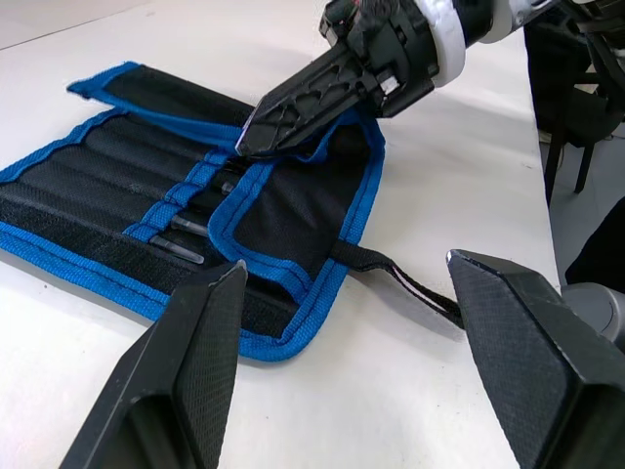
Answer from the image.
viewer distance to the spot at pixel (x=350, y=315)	16 centimeters
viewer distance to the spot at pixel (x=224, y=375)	8 centimeters
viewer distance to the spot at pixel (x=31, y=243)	16 centimeters
